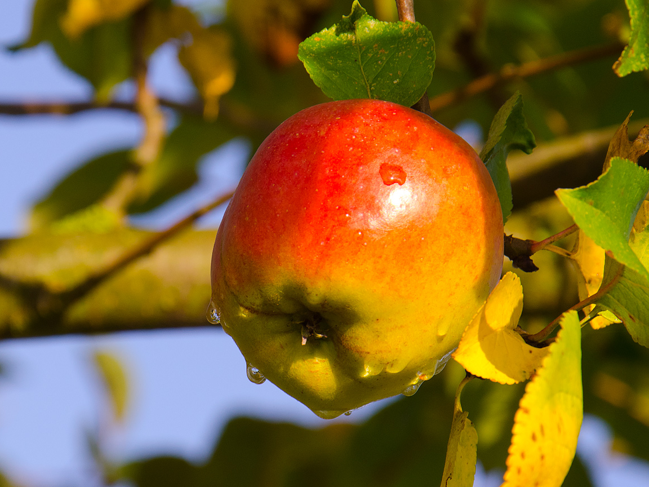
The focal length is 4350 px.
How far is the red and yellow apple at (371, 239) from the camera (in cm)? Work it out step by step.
Endpoints: (349, 99), (349, 411)
Physical size ≈ 7.5 cm
Apparent size = 411 − 99 = 312 px
Depth = focal length × physical size ÷ apparent size = 4350 × 7.5 ÷ 312 = 104.6 cm
